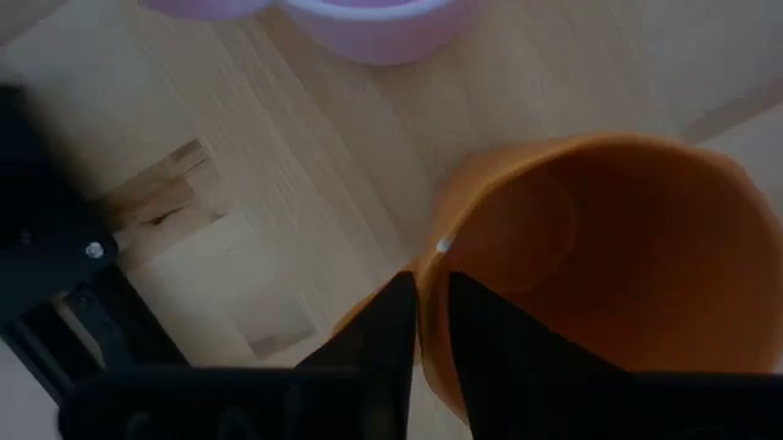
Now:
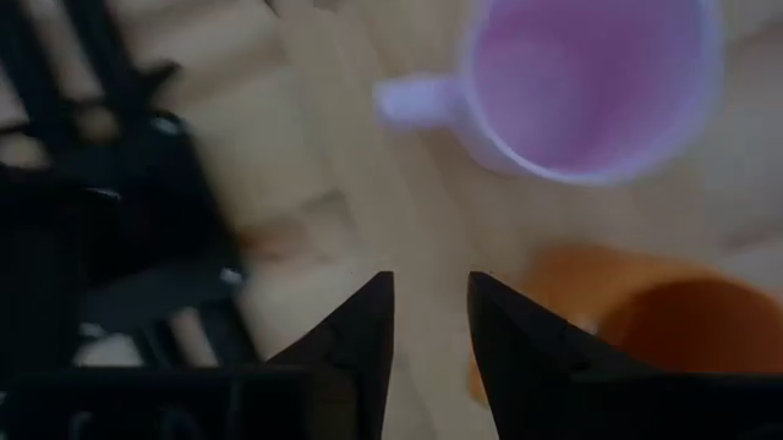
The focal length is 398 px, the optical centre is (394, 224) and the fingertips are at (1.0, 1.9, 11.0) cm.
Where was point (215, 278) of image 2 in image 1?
[81, 255]
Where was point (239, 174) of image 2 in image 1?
[89, 125]
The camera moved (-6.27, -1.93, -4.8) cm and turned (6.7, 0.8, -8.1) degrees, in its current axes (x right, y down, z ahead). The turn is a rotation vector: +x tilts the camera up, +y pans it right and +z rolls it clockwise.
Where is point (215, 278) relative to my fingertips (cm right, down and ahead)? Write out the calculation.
Match in image 1: (81, 255)
Lens distortion: small
Corrected for the turn = (81, 255) rotated by (-6.7, -0.8, 8.1) degrees = (64, 257)
Disparity in x = 64 - 215 = -151 px
Pixels from centre = 64 - 394 = -330 px
Depth = (focal length * move right - pixels from centre * move ahead) / disparity = (398 * (-6.27) - (-330) * (-4.8)) / (-151) = (-2495.46 - 1584) / (-151) = -4079.46 / (-151) = 27.0 cm
Right of the camera = (x - centre x) * depth / focal length = (215 - 394) * 27.0 / 398 = -12.1 cm
Down from the camera = (y - centre y) * depth / focal length = (278 - 224) * 27.0 / 398 = 3.7 cm
From the fingertips = (right, down, depth) - fingertips = (-12.1, 3.7, 27.0) - (1.0, 1.9, 11.0) = (-13.1, 1.8, 16.0) cm
Would closing now pinch that exact spot? no
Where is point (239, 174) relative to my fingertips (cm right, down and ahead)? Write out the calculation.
Match in image 1: (89, 125)
Lens distortion: small
Corrected for the turn = (89, 125) rotated by (-6.7, -0.8, 8.1) degrees = (102, 131)
Disparity in x = 102 - 239 = -137 px
Pixels from centre = 102 - 394 = -292 px
Depth = (focal length * move right - pixels from centre * move ahead) / disparity = (398 * (-6.27) - (-292) * (-4.8)) / (-137) = (-2495.46 - 1401.6) / (-137) = -3897.06 / (-137) = 28.4 cm
Right of the camera = (x - centre x) * depth / focal length = (239 - 394) * 28.4 / 398 = -11.1 cm
Down from the camera = (y - centre y) * depth / focal length = (174 - 224) * 28.4 / 398 = -3.6 cm
From the fingertips = (right, down, depth) - fingertips = (-11.1, -3.6, 28.4) - (1.0, 1.9, 11.0) = (-12.1, -5.5, 17.4) cm
Would closing now pinch that exact spot? no
